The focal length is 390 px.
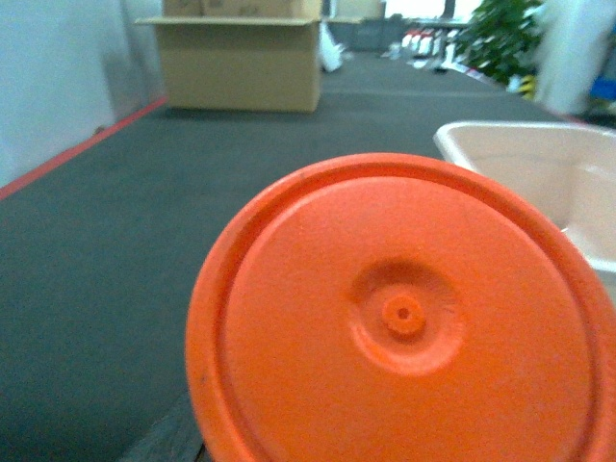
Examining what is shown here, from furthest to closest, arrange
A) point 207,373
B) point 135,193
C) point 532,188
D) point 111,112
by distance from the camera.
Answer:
point 111,112
point 135,193
point 532,188
point 207,373

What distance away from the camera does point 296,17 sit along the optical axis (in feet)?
3.61

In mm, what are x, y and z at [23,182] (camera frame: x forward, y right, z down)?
(743, -563, -110)

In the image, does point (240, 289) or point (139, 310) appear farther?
point (139, 310)

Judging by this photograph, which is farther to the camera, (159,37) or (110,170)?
(159,37)

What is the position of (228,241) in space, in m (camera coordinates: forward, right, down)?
(0.074, -0.017, 0.000)

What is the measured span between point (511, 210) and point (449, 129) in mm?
449

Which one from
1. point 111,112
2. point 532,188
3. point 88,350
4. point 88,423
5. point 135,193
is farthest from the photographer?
point 111,112

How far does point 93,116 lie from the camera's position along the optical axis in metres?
0.99

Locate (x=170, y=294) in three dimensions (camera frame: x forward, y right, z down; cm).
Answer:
(44.7, -16.7, 6.3)

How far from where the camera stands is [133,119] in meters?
1.12

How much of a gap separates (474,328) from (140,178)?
76.7cm

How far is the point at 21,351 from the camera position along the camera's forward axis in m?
0.37

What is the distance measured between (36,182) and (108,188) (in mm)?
143

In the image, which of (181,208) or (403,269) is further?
(181,208)

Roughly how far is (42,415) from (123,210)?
0.37 m

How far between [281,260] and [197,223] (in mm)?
541

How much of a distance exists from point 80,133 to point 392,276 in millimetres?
1080

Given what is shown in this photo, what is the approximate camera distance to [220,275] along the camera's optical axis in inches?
2.88

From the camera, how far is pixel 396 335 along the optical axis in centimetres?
7.3

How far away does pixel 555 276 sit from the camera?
0.07 meters

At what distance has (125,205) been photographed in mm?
636

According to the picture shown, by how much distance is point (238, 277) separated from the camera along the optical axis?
0.242 feet
